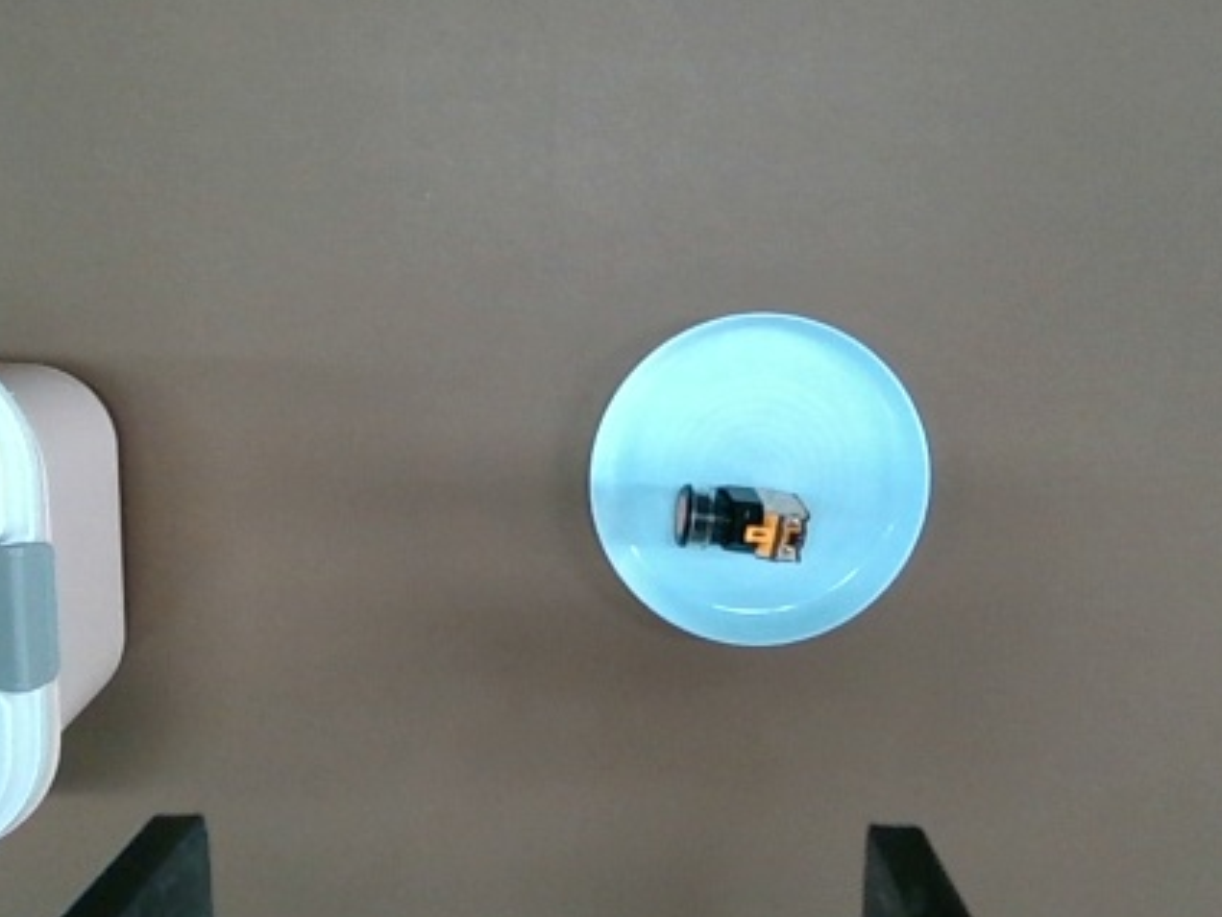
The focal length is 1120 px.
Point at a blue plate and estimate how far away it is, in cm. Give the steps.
Position in the image: (765, 399)
Endpoints: (592, 480), (929, 480)
Size in pixels = 929 - 592 = 337 px
Actual size ≈ 18.4 cm
Distance from the camera = focal length · actual size / size in pixels = 1120 · 18.4 / 337 = 61.2 cm
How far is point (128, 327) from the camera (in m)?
0.61
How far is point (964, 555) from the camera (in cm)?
63.3
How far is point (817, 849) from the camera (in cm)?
66.2
